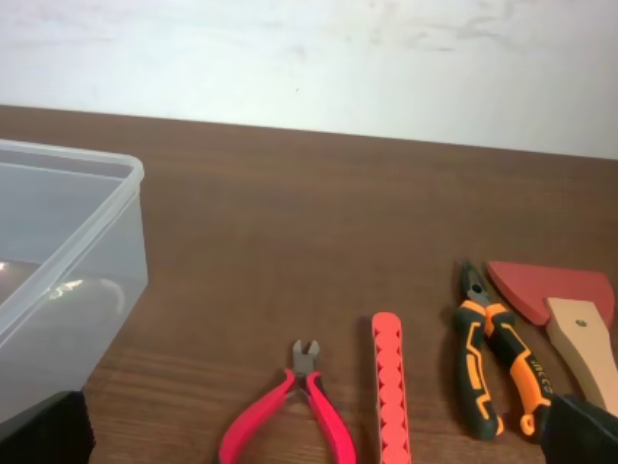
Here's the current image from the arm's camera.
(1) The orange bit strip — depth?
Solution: The estimated depth of the orange bit strip from the camera is 260 mm.
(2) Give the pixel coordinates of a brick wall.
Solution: The camera can't see the brick wall from here.
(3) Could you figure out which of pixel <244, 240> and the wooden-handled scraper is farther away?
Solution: From the camera's viewpoint, the farther of pixel <244, 240> and the wooden-handled scraper is pixel <244, 240>.
